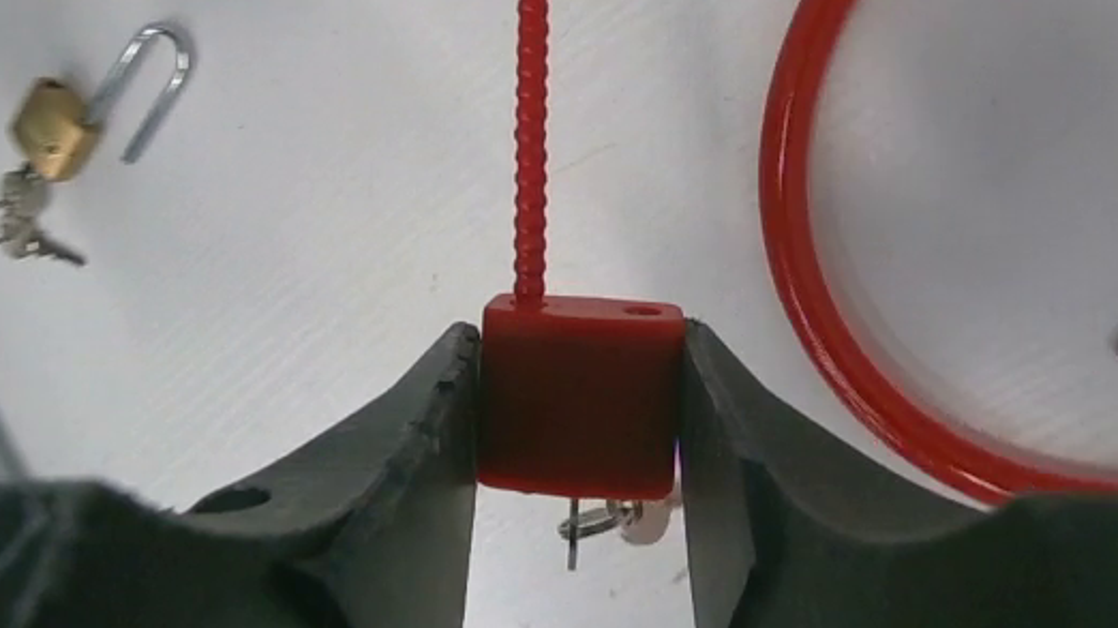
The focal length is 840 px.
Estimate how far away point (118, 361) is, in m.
0.317
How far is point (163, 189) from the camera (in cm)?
30.0
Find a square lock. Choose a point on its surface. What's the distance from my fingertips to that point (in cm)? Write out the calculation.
Where the fingertips would meet: at (581, 338), depth ≈ 14.9 cm
Square lock: at (56, 138), depth ≈ 30.1 cm
Forward = object depth − fingertip depth = 30.1 − 14.9 = 15.2 cm
Right of the fingertips ≈ -19.3 cm
Down from the fingertips ≈ -5.5 cm
Total distance = √(forward² + right² + down²) = √(15.2² + (-19.3)² + (-5.5)²) = 25.2 cm
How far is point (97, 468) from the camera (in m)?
0.329
